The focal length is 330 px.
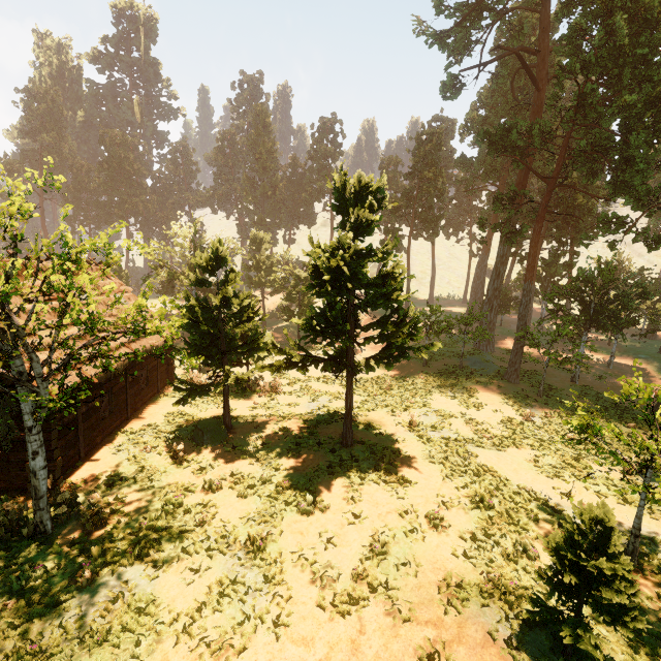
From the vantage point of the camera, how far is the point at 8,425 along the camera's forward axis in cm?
1103

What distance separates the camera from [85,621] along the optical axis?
7680mm

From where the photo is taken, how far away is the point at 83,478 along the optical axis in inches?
486

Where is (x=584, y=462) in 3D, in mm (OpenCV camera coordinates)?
(11154, 5793, 14539)

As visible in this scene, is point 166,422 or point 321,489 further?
point 166,422

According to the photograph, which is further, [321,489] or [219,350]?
[219,350]

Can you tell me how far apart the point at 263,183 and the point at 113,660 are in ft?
207

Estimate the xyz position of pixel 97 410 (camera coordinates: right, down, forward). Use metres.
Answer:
(-10.24, 3.52, 14.53)

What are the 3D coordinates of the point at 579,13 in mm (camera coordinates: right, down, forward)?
(16851, -21386, 22328)

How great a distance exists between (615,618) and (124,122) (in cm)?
9904

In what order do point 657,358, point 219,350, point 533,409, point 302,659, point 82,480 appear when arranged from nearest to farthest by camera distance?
point 302,659 → point 82,480 → point 219,350 → point 533,409 → point 657,358

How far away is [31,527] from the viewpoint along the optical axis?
979 centimetres

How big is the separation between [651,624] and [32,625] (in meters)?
14.5

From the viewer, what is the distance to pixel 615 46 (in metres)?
18.4

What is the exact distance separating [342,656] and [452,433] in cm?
1102

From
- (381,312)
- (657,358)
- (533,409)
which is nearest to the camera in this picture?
(533,409)

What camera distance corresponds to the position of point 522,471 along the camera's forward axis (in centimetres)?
1355

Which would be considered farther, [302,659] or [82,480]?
[82,480]

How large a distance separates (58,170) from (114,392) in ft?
233

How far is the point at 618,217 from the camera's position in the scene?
68.8ft

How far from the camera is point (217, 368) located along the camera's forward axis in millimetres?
15523

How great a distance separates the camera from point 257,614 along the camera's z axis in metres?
8.01

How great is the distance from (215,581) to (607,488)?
14321 millimetres
